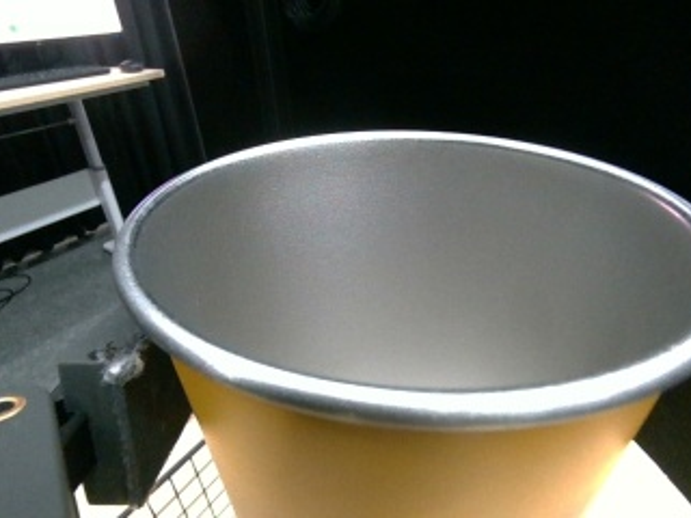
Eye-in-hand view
Between the surface at (279, 106) and the surface at (132, 98), what's closest to the camera? The surface at (279, 106)
how far away is the surface at (486, 46) from the camera in this shot
In m, please. About 1.08 meters
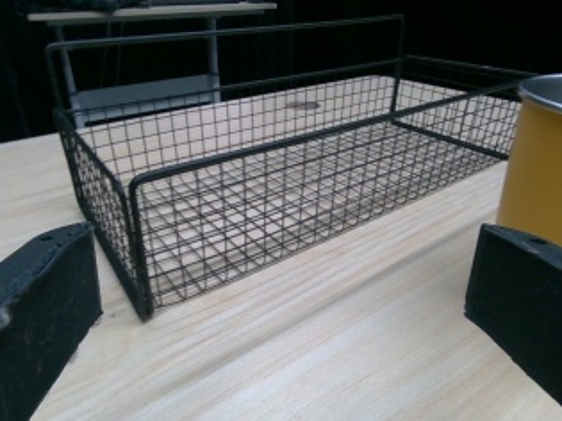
Between the surface at (404, 189) and the surface at (532, 122), what's closest to the camera? The surface at (532, 122)
how far away is the surface at (243, 66) from the camera in this shot
In m, please. About 2.51 meters
